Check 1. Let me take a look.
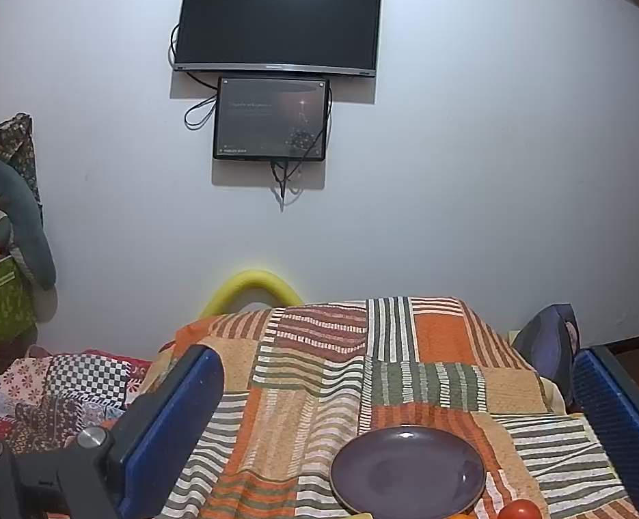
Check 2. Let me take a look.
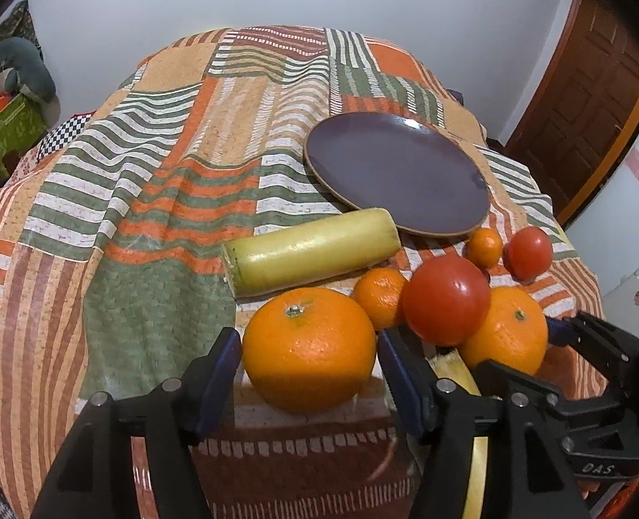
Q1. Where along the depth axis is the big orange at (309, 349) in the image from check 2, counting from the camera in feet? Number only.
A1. 0.3

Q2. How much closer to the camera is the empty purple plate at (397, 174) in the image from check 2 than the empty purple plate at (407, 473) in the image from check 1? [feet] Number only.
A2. 0.8

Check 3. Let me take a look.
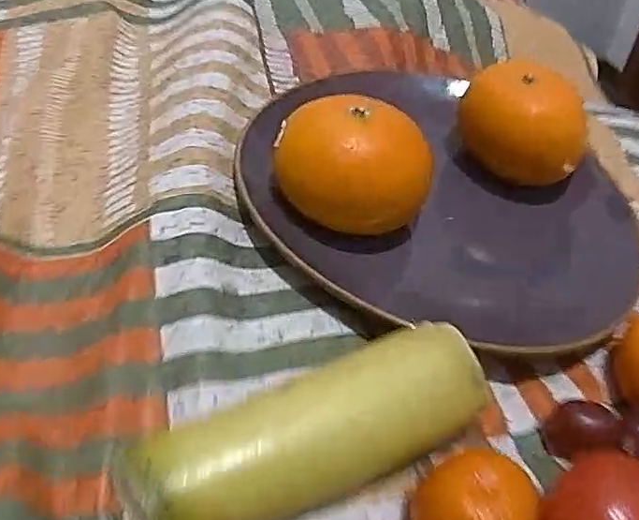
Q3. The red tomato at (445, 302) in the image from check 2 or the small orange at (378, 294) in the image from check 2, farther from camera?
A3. small orange

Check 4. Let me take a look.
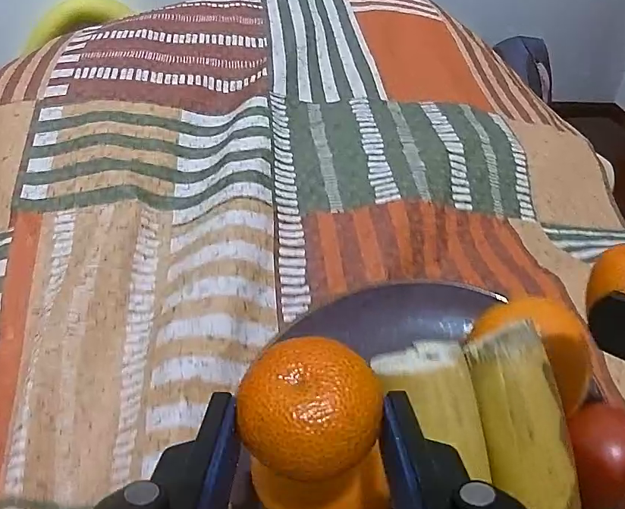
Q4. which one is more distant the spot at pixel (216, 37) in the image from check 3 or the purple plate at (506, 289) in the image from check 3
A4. spot at pixel (216, 37) in the image from check 3

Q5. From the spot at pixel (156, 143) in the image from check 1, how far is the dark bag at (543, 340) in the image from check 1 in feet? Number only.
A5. 5.7

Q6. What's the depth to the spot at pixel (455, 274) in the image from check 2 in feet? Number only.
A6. 0.4

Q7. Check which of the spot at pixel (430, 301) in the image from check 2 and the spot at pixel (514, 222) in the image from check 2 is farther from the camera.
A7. spot at pixel (514, 222) in the image from check 2

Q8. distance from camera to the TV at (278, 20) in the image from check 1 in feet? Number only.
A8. 4.5

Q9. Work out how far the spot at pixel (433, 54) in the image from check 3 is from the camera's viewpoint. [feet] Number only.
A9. 1.3

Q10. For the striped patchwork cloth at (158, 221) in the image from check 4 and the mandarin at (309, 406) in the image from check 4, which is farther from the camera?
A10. striped patchwork cloth

